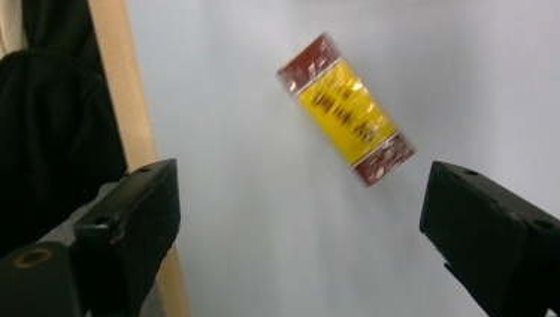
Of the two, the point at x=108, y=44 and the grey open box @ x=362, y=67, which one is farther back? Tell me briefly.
This photo doesn't show any grey open box.

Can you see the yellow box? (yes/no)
yes

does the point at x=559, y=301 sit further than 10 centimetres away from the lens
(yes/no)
no

